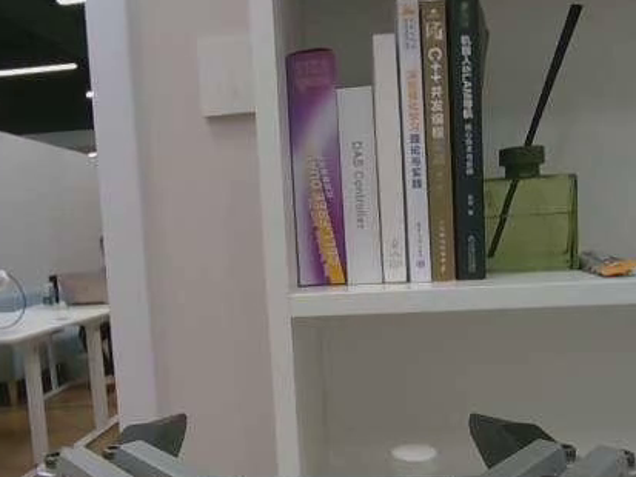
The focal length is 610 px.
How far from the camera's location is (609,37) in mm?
684

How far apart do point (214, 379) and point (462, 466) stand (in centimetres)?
31.6

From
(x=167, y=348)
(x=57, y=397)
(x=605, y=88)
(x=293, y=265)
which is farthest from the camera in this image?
(x=57, y=397)

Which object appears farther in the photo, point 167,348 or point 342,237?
point 167,348

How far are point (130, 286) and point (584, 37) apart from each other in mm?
593

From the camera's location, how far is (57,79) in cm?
551.8

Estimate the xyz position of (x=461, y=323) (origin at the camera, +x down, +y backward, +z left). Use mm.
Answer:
(100, -703, -166)

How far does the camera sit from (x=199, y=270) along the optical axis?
739mm

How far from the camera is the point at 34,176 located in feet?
15.986

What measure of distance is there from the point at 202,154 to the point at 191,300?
0.586 ft

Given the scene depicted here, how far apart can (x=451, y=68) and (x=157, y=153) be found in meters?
0.380

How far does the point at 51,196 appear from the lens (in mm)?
5055

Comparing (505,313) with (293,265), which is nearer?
(293,265)

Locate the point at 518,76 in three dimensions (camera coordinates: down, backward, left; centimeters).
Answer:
(-17.9, -69.3, -22.1)

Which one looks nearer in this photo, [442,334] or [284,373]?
[284,373]

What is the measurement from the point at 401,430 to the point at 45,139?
5636 millimetres

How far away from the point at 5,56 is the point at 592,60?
5.912 metres

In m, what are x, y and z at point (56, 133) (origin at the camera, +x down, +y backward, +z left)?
(-0.961, -5.554, 2.402)

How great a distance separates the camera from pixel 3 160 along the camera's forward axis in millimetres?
4554

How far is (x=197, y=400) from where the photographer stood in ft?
2.439

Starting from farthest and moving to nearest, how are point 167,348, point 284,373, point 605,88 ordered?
1. point 167,348
2. point 605,88
3. point 284,373

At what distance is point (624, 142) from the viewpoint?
0.686 metres

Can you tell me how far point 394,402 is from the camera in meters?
0.712
